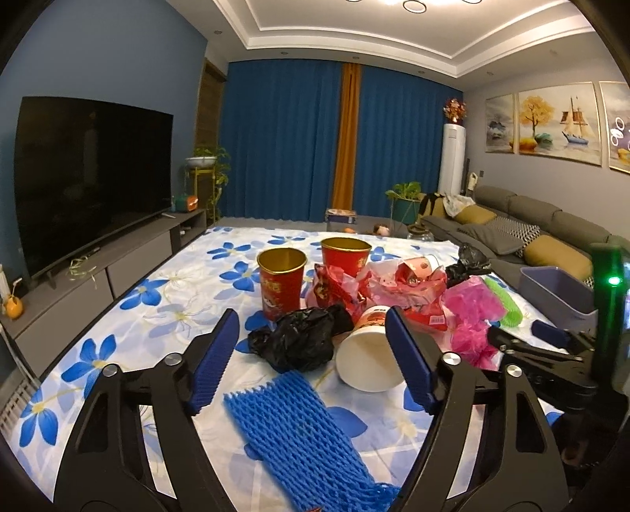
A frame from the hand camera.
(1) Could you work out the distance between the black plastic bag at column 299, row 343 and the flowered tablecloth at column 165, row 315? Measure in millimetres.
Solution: ~207 mm
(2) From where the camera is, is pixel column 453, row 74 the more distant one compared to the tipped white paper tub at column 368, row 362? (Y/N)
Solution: Y
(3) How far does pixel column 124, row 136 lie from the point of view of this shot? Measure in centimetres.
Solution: Estimated at 106 cm.
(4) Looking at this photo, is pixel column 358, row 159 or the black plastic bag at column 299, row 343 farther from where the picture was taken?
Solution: Pixel column 358, row 159 is further.
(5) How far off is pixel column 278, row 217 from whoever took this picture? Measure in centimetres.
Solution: Somewhere near 339 cm.
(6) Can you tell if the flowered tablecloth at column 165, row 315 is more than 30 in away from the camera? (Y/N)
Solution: N
